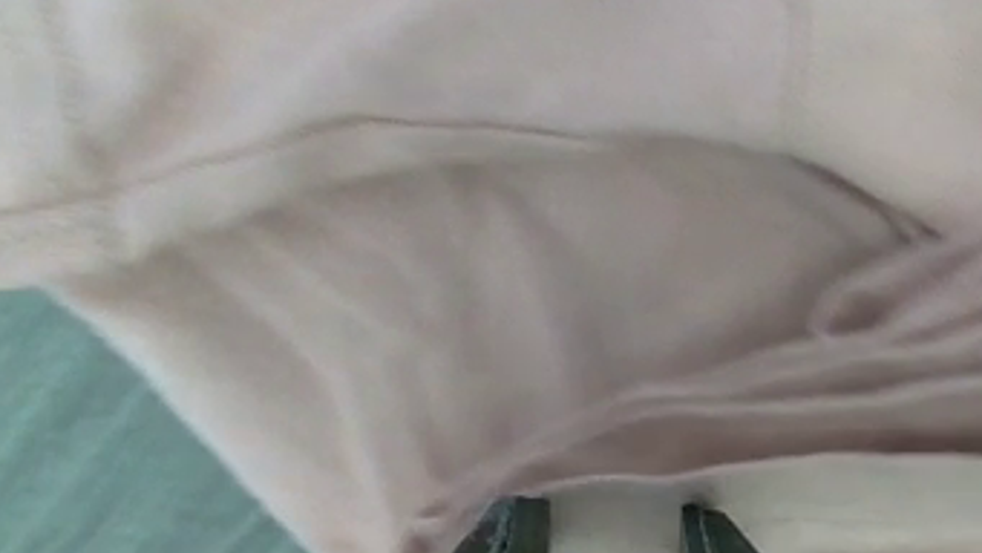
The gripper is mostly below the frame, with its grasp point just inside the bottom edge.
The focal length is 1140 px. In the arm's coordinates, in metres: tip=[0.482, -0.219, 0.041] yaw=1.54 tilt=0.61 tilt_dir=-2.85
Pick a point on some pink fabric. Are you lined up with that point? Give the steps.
Pink fabric: at (957, 136)
Spot straight below the gripper: (619, 511)
Error right in the picture ≈ 0.039 m
Error up in the picture ≈ 0.051 m
Picture right, in the arm's axes = (cos(yaw), sin(yaw)) = (cos(1.54), sin(1.54)) = (0.031, 1.000)
Picture up, in the arm's axes = (-sin(yaw), cos(yaw)) = (-1.000, 0.031)
Move = error right * picture right + error up * picture up = 0.039 * (0.031, 1.000) + 0.051 * (-1.000, 0.031) = (-0.050, 0.041) m
New position = tip + move = (0.482, -0.219) + (-0.050, 0.041) = (0.432, -0.178) m
Distance to move = sqrt((-0.050)^2 + 0.041^2) = 0.065 m
Lined up (within 0.02 m)? 0.065 >= 0.02, so no
